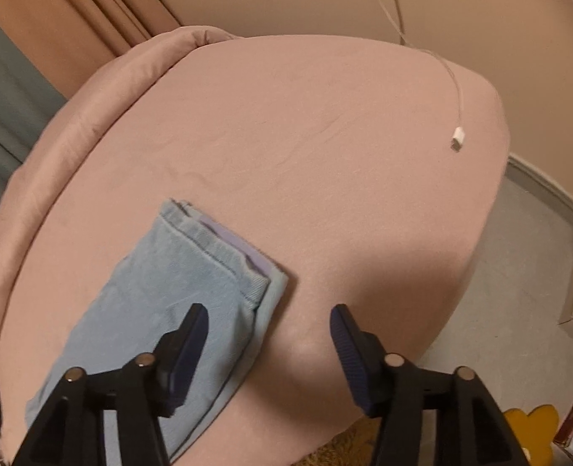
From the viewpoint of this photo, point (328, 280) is sixteen centimetres away.
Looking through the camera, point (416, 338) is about thirteen centimetres away.
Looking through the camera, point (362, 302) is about fifteen centimetres away.
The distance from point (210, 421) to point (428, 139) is twenty-seven centimetres.
